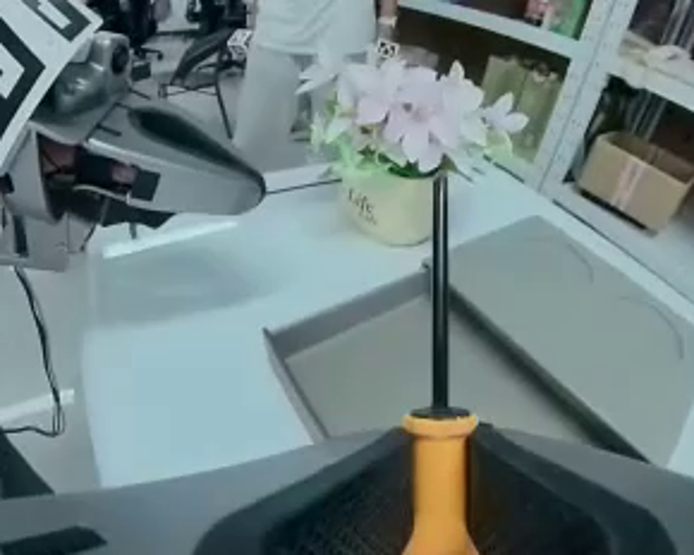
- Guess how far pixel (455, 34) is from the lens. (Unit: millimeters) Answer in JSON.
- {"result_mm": 1764}
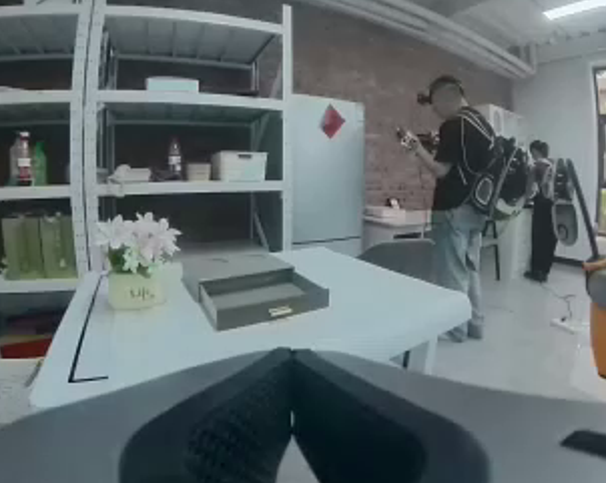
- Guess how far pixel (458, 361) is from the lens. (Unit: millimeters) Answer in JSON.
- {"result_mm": 1639}
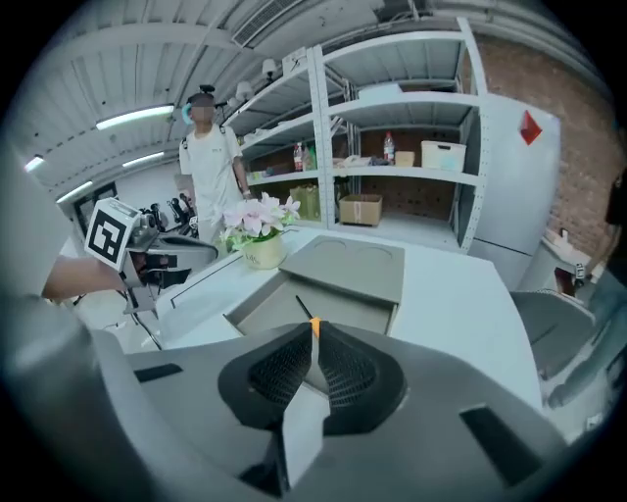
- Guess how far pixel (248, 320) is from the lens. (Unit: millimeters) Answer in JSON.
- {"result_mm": 242}
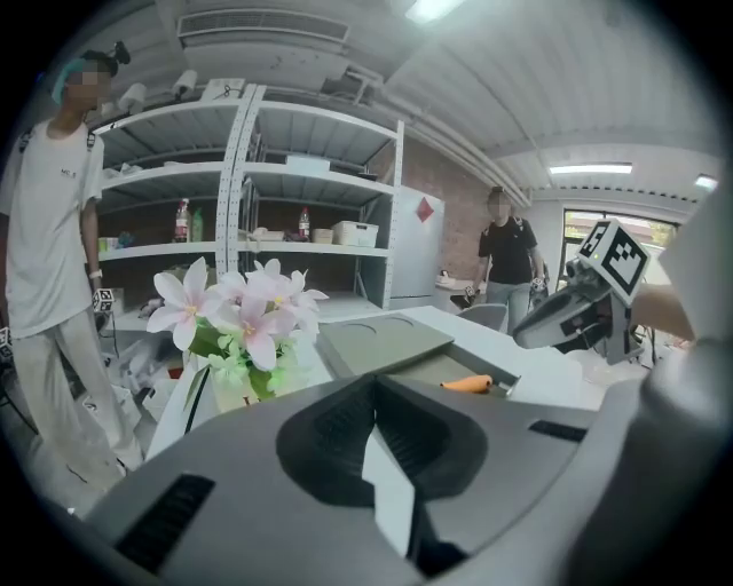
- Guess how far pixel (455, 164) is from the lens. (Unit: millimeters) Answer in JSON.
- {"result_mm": 2081}
